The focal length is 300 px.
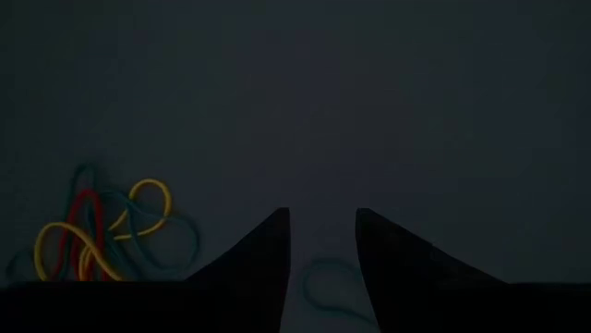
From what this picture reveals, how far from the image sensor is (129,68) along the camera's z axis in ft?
0.625

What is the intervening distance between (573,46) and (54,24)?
0.308m

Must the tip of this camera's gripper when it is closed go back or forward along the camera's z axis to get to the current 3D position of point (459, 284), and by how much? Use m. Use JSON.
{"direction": "back", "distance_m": 0.053}

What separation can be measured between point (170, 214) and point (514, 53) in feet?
0.694

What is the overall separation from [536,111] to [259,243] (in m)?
0.158

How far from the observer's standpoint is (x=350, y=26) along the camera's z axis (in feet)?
0.549

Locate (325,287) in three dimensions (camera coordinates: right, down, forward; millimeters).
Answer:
(15, 66, 167)

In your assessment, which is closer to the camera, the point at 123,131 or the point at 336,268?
the point at 336,268

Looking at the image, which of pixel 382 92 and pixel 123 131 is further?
pixel 123 131

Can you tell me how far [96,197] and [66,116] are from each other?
64mm

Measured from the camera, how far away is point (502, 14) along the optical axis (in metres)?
0.154

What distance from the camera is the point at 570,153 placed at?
14.8 cm

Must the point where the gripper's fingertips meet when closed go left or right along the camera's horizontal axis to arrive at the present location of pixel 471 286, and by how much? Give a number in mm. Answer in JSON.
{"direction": "right", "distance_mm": 19}

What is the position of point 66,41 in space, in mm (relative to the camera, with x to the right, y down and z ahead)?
(-154, -85, 199)

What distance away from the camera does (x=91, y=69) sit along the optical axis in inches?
7.69

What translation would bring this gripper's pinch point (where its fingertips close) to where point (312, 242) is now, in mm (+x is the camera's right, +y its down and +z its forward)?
(-2, 23, 60)

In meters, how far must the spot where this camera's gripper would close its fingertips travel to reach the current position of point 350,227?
0.061

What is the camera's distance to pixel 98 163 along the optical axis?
0.194m

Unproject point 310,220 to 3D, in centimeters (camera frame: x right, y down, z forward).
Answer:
(0.7, 2.9, 16.9)

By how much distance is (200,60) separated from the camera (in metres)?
0.182

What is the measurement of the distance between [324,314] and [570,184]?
0.143 meters

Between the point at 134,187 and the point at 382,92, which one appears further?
the point at 134,187

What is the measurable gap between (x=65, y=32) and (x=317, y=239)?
8.42 inches

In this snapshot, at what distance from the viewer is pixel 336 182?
16.7cm

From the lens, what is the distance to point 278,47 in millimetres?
174
